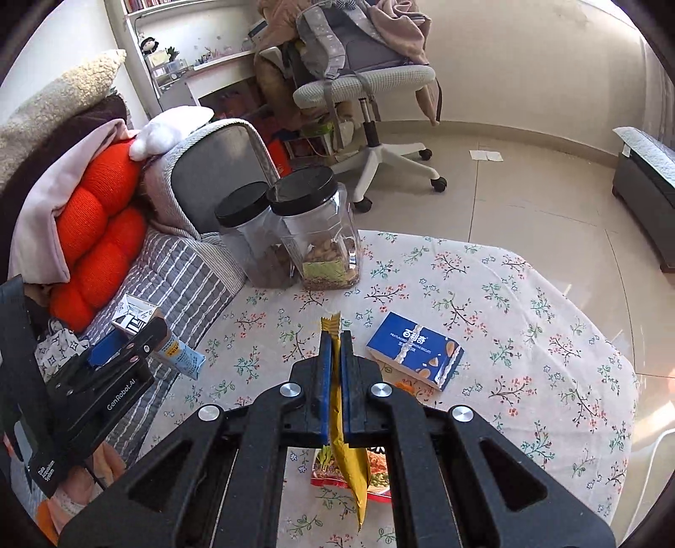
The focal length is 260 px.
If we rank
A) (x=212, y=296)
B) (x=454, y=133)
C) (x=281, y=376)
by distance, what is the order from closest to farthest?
(x=281, y=376), (x=212, y=296), (x=454, y=133)

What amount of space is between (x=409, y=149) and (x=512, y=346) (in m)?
1.075

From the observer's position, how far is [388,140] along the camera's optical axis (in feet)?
4.655

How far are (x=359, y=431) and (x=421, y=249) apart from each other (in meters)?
0.361

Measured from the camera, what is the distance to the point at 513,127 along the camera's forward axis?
42.50 inches

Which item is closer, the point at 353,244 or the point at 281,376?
the point at 281,376

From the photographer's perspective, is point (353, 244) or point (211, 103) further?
point (211, 103)

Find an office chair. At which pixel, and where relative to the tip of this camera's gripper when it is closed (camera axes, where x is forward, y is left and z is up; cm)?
(367, 84), offset (46.9, -8.4, 58.5)

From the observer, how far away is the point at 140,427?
0.277 metres

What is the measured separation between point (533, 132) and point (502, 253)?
1356 mm

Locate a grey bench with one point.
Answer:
[646, 190]

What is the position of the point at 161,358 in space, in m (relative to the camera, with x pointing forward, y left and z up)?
(0.187, 0.159, -0.074)

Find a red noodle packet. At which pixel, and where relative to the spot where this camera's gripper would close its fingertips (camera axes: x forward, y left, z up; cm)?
(380, 468), offset (2.6, -3.1, -11.0)

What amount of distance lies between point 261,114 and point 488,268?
4.427 feet

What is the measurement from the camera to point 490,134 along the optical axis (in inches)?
46.51

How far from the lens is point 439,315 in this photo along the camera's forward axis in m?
0.311

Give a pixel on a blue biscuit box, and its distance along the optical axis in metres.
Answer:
[416,352], 0.269 metres

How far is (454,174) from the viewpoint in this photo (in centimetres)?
99.4

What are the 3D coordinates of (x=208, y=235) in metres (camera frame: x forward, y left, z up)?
(0.397, 0.218, 0.067)

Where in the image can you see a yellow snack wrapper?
(350,464)

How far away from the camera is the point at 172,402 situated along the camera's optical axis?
0.313 m

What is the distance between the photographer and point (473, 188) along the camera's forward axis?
0.900 metres
